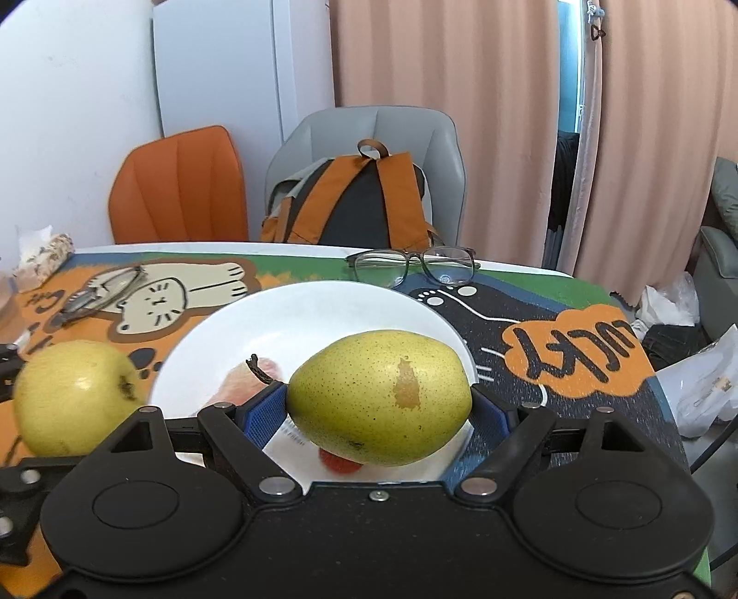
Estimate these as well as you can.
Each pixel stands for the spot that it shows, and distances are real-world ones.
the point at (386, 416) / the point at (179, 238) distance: 108.7 centimeters.
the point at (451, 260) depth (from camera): 35.6 centimeters.
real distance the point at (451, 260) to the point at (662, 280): 168.9 centimeters.
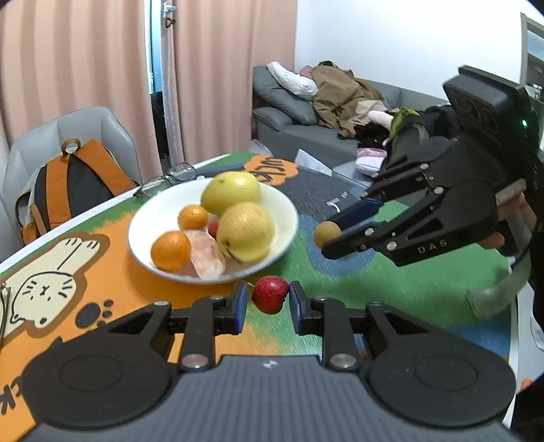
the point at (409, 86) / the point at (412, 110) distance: 104.5 centimeters.
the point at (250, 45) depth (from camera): 162.6 centimeters.
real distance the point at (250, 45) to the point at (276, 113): 62.5 centimeters.
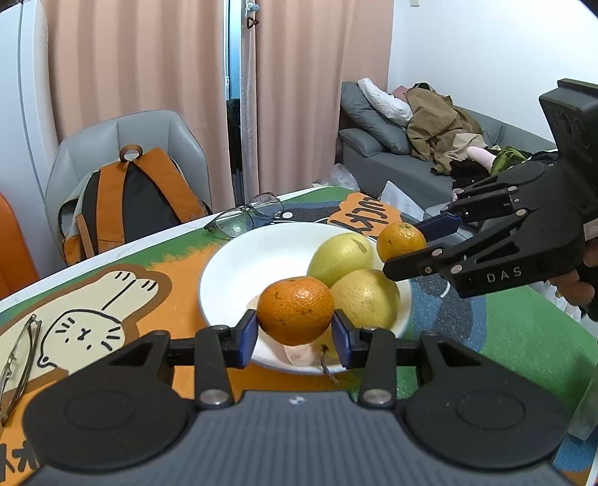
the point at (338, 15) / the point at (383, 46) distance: 64.8 centimeters.
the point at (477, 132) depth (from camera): 161.8 centimeters.
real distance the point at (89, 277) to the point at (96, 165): 44.9 centimeters.
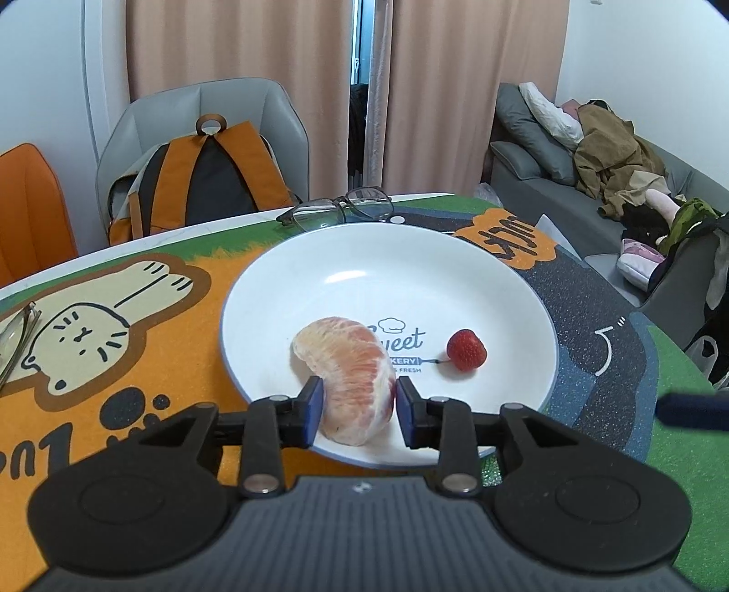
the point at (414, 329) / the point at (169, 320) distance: 18.3 centimeters.
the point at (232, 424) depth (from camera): 9.0 centimeters.
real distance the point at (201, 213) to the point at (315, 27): 107.6 centimeters.
